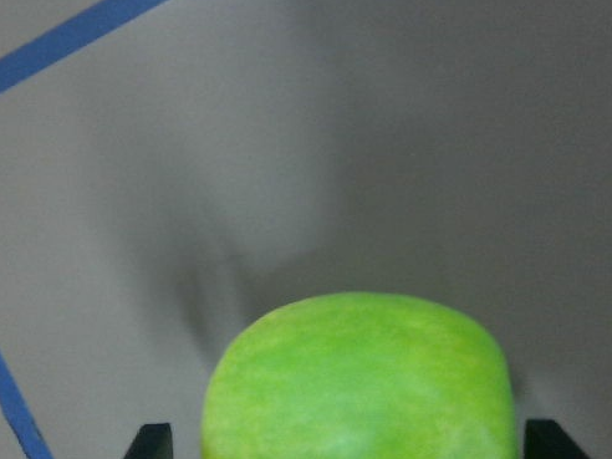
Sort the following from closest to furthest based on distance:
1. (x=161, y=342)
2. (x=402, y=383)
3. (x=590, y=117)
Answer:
(x=402, y=383)
(x=590, y=117)
(x=161, y=342)

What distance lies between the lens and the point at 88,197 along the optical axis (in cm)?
18.8

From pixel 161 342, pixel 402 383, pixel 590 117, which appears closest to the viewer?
pixel 402 383

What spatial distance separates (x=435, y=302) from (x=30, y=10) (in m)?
0.16

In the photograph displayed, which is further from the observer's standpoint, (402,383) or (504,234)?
(504,234)

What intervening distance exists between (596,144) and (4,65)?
0.18 m

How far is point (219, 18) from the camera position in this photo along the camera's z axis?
6.93 inches

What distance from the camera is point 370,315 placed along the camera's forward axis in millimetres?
153

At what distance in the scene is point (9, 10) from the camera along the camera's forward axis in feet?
0.61

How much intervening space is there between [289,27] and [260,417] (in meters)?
0.11

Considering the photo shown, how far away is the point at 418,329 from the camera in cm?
15.0

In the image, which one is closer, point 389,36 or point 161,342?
point 389,36

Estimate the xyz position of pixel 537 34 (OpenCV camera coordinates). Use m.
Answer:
(0.066, -0.056, 0.165)

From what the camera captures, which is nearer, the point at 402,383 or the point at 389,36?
the point at 402,383

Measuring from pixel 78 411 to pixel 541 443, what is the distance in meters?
0.15

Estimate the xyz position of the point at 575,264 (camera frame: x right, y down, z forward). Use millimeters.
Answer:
(79, 10, 171)

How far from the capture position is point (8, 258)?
0.638 feet

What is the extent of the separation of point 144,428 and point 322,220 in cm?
7.8

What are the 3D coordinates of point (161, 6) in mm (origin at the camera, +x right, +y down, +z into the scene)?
(-45, -69, 178)

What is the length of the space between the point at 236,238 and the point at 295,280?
0.075 ft

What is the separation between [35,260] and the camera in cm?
19.3

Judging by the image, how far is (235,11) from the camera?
0.574ft

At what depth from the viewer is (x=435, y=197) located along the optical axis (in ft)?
0.57
